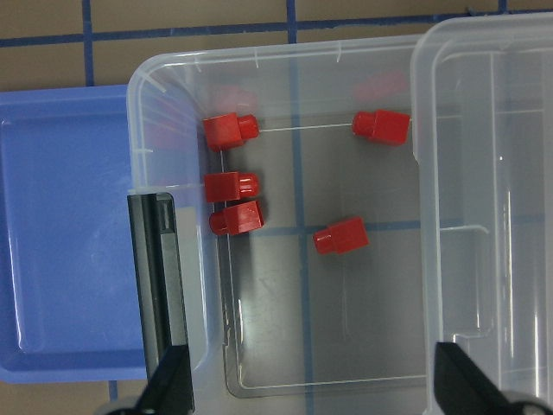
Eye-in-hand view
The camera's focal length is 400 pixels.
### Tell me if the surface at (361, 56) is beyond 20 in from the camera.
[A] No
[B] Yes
[A] No

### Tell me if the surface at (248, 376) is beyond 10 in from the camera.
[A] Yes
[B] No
[A] Yes

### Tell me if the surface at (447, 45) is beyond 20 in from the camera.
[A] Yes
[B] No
[B] No

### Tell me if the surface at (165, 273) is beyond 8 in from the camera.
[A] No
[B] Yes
[B] Yes

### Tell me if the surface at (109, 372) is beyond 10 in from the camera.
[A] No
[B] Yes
[B] Yes

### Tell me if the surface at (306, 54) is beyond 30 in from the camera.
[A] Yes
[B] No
[B] No

